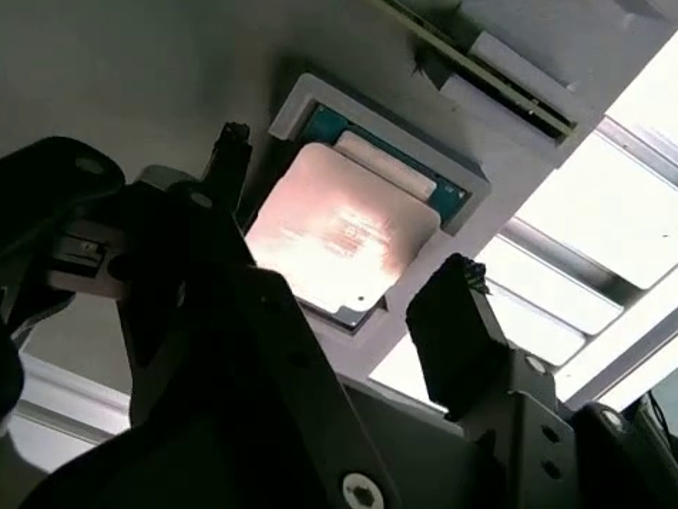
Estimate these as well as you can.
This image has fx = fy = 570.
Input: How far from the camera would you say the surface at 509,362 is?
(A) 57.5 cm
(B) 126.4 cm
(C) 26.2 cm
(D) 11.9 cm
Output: D
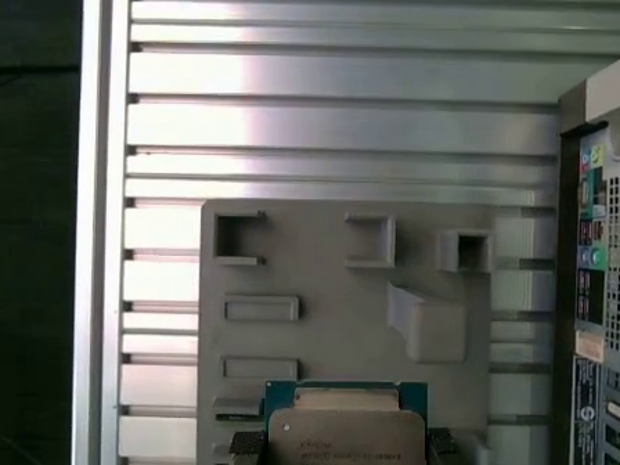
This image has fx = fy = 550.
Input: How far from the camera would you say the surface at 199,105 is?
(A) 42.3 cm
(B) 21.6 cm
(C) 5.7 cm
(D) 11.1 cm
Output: A
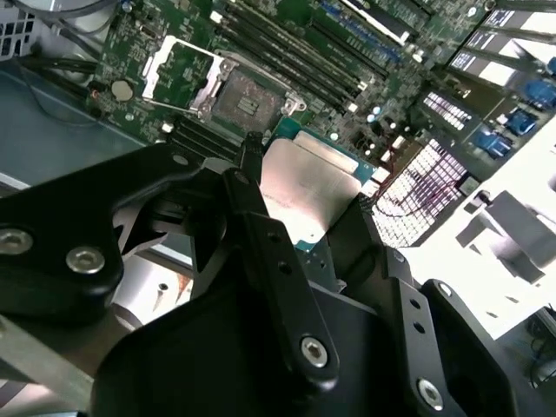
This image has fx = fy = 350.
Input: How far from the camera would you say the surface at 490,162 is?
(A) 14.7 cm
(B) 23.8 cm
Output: B
